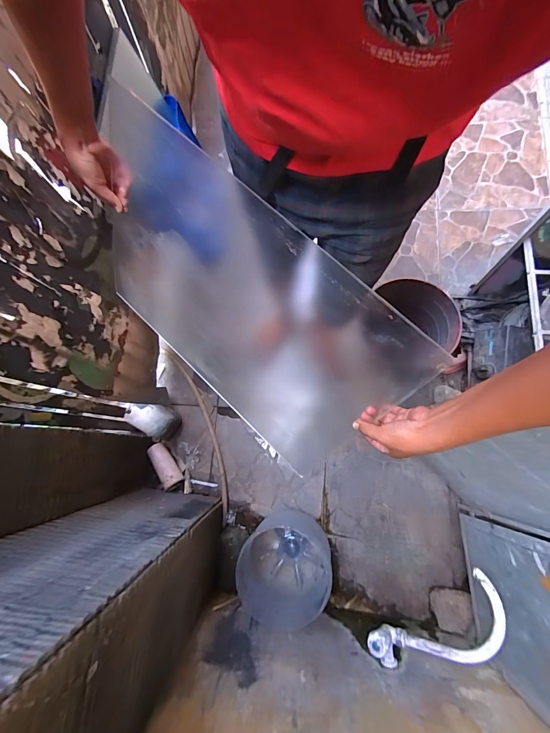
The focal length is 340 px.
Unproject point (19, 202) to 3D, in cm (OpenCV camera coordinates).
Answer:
(-49.7, -31.9, 65.7)

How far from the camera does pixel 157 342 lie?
1283 mm

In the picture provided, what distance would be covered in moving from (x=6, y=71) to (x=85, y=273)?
388mm

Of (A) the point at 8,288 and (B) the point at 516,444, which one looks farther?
(A) the point at 8,288

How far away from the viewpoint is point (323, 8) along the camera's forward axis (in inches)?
9.12

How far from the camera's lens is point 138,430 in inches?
47.38

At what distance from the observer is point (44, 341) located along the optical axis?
74.7cm

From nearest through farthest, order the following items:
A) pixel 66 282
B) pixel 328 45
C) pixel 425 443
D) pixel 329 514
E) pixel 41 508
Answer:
pixel 328 45, pixel 425 443, pixel 41 508, pixel 66 282, pixel 329 514

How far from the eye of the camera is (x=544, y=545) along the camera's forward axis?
0.638 m

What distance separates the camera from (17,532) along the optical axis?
661mm

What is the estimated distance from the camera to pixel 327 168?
1.615 ft

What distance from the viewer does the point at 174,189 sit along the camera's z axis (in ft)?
3.871

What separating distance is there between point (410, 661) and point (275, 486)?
0.561 metres

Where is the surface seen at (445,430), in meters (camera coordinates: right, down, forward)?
(0.201, 0.076, 0.399)

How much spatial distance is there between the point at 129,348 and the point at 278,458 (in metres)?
0.625

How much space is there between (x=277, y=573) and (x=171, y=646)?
1.408 ft

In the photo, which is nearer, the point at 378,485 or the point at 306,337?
the point at 378,485

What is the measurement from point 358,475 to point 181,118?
134.9cm

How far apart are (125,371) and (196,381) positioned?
0.265m

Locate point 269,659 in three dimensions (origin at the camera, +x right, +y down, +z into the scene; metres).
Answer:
(-0.013, 0.676, 0.778)

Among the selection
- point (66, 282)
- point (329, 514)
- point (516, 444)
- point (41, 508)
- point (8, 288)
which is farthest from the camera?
point (329, 514)

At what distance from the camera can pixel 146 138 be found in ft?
3.550

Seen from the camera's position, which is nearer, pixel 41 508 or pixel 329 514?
pixel 41 508
